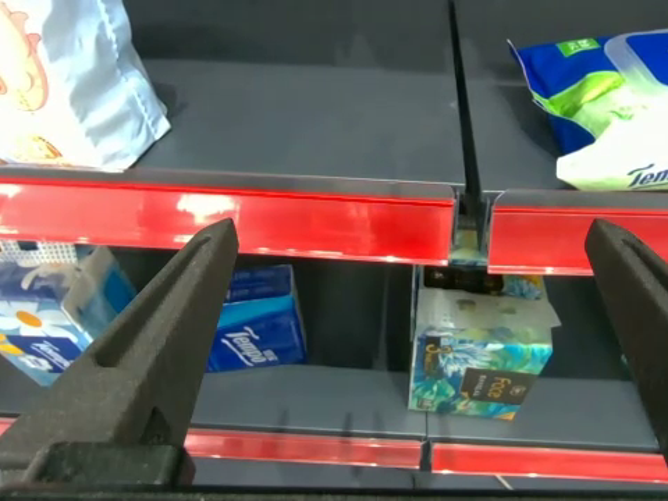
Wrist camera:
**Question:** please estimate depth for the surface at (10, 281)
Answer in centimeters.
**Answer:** Somewhere near 49.9 cm.

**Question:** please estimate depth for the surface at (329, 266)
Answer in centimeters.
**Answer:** Somewhere near 73.0 cm.

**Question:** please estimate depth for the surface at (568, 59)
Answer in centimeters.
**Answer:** Somewhere near 25.5 cm.

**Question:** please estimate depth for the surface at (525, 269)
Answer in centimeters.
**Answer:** Somewhere near 24.2 cm.

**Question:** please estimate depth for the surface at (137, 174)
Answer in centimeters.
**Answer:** Somewhere near 25.3 cm.

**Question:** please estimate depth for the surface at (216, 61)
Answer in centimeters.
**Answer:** Somewhere near 35.7 cm.

